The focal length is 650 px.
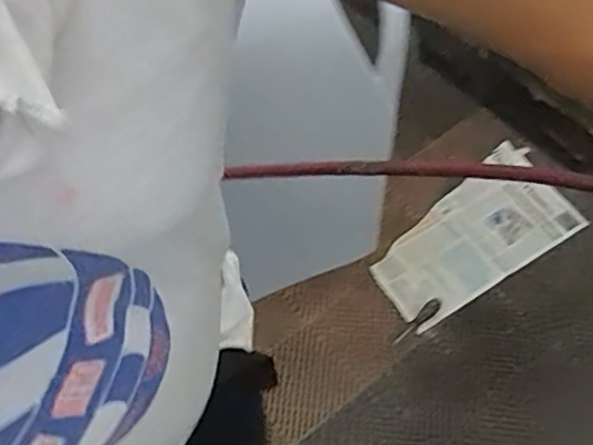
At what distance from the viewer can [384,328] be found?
153.1cm

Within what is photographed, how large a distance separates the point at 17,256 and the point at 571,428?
145.4 cm

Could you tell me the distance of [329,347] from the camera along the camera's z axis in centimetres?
150.1

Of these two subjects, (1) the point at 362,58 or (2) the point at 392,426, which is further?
(2) the point at 392,426

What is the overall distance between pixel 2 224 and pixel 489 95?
79.91 inches

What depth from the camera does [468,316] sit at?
5.049 feet

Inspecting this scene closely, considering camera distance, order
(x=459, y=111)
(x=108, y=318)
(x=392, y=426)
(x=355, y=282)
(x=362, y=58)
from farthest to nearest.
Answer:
(x=459, y=111)
(x=355, y=282)
(x=392, y=426)
(x=362, y=58)
(x=108, y=318)

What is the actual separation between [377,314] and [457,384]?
9.43 inches

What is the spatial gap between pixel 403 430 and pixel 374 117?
0.793 metres

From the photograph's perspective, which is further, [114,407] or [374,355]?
[374,355]

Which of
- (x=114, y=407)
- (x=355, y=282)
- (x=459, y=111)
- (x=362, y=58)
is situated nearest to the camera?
(x=114, y=407)

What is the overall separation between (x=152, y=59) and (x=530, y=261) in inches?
60.57

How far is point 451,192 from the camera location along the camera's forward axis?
172.5cm

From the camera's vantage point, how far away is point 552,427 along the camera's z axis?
1.422m

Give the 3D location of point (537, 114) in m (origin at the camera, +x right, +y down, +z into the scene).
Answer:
(0.727, -0.326, 1.946)

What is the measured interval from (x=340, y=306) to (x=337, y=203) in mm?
522

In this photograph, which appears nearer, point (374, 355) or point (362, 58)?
point (362, 58)

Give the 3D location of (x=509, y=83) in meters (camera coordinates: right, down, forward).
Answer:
(0.655, -0.427, 1.984)

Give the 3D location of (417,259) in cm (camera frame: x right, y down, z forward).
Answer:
(30.1, 9.2, 160.8)

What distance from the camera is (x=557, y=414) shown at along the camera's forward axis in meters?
1.437

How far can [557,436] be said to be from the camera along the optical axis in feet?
4.638

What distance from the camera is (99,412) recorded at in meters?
0.341

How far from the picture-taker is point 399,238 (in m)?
1.627
